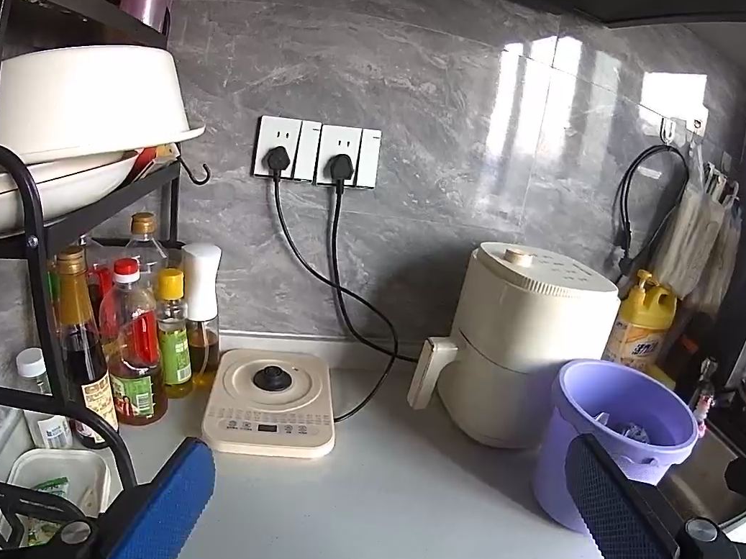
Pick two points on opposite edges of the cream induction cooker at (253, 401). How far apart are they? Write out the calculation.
Actual size ≈ 17.0 cm
Opposite edges: (209, 398), (332, 408)
Apparent size = sqrt((332 - 209)^2 + (408 - 398)^2) = 123 px
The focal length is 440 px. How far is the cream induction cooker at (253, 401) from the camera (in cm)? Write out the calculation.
Distance from the camera = focal length * actual size / apparent size = 440 * 17.0 / 123 = 60.8 cm
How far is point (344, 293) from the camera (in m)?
0.705
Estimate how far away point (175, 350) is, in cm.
55.6
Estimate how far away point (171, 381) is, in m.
0.569
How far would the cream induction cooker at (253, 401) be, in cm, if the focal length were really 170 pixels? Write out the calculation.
Distance from the camera = focal length * actual size / apparent size = 170 * 17.0 / 123 = 23.5 cm
